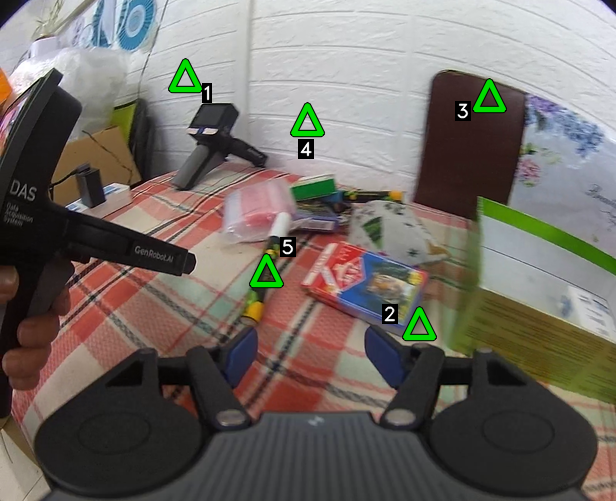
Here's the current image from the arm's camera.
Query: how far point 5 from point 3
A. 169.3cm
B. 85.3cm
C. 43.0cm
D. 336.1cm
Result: C
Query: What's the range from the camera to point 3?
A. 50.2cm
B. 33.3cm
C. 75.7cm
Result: B
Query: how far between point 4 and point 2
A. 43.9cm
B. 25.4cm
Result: A
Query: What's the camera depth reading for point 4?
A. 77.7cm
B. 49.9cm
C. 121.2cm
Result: B
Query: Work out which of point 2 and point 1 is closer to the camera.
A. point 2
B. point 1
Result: A
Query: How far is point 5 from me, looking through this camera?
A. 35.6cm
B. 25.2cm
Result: B
